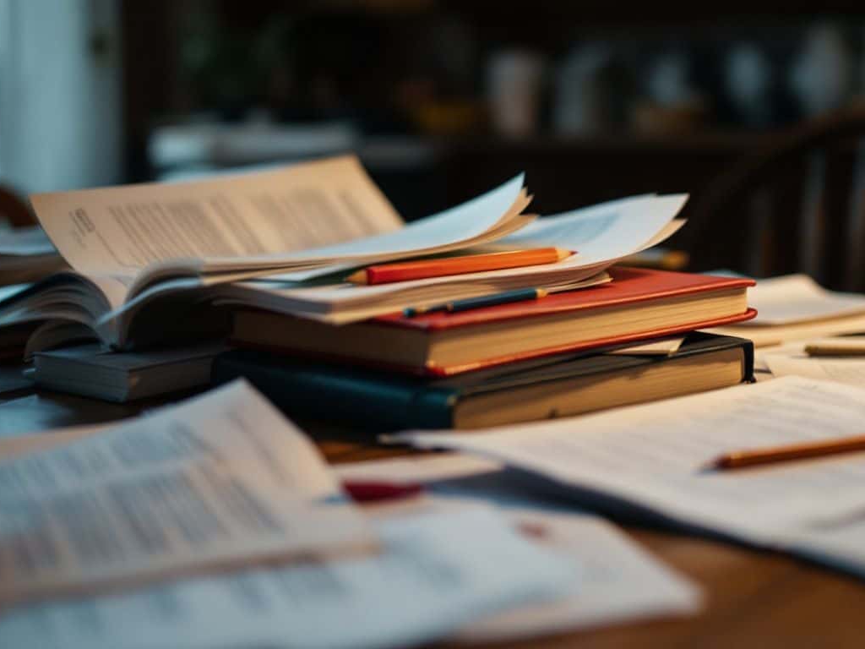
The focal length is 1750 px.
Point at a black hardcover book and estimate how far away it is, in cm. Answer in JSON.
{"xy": [489, 388], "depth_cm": 82.7}
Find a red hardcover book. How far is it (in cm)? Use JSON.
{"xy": [514, 325], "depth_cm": 86.5}
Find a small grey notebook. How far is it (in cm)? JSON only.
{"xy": [126, 371], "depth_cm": 92.9}
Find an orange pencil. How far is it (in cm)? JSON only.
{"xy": [455, 264], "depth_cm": 91.5}
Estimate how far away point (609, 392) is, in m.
0.879
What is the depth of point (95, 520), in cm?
69.4
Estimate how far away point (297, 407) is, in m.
0.894
